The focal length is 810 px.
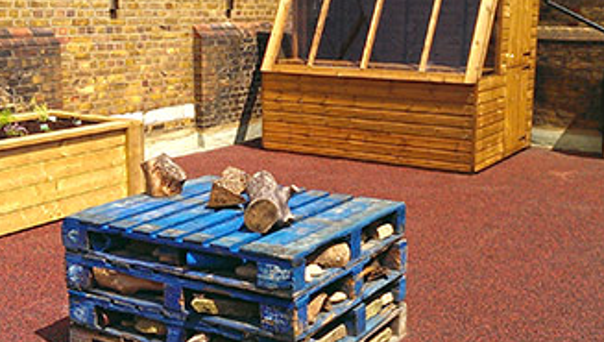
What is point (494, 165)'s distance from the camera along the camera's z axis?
410 inches

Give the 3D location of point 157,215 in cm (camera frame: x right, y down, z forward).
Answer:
(-80, 25, 453)

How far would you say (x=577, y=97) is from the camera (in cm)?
1155

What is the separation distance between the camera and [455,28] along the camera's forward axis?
401 inches

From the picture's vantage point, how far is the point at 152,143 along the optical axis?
34.7 ft

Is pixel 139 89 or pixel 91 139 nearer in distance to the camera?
pixel 91 139

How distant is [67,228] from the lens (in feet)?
14.9

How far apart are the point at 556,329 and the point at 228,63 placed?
24.5 ft

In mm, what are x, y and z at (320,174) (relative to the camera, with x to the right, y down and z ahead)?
(224, 43, 9687)

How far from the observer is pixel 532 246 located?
6842mm

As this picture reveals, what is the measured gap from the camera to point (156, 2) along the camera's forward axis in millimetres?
10483

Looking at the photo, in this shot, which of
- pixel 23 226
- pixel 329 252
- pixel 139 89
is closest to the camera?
pixel 329 252

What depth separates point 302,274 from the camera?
12.7 feet

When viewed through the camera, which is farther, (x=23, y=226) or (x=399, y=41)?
(x=399, y=41)

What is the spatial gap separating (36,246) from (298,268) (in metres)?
3.65

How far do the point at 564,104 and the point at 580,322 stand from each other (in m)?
7.11

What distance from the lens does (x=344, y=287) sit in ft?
14.3

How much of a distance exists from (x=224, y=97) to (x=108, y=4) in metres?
2.40

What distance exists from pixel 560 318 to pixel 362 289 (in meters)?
1.57

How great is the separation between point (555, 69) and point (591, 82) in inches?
22.7

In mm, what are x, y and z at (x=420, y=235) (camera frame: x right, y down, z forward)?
(1044, 570, 7122)

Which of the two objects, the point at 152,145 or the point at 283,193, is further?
the point at 152,145

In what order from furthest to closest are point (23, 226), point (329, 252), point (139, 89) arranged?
point (139, 89) → point (23, 226) → point (329, 252)
